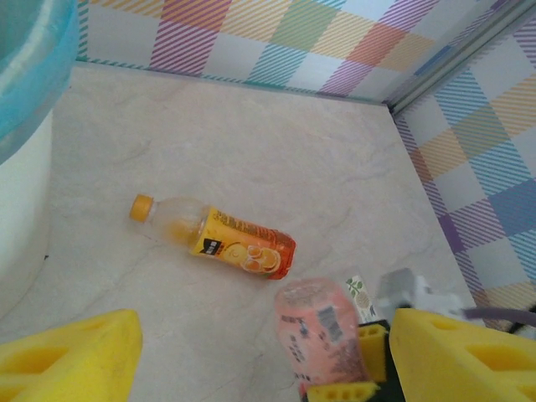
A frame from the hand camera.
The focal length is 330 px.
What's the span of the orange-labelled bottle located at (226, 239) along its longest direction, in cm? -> around 20.3cm
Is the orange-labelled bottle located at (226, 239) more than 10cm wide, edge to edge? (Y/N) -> N
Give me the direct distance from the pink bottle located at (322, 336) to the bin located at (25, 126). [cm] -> Around 23.7cm.
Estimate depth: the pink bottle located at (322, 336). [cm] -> 25.9cm.
